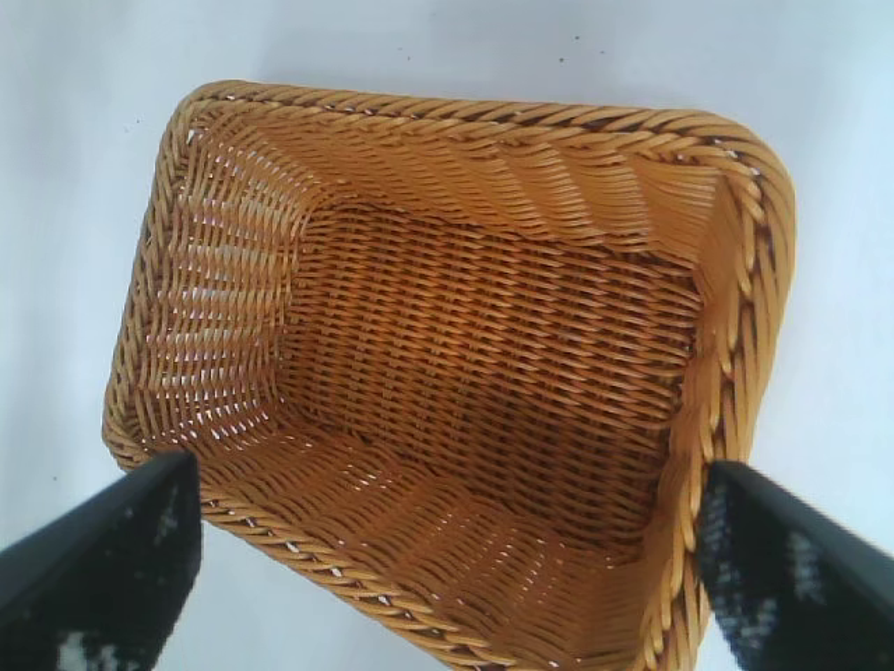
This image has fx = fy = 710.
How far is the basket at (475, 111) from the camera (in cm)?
24.2
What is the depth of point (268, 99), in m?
0.307
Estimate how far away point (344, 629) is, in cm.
37.0
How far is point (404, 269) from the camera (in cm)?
36.0
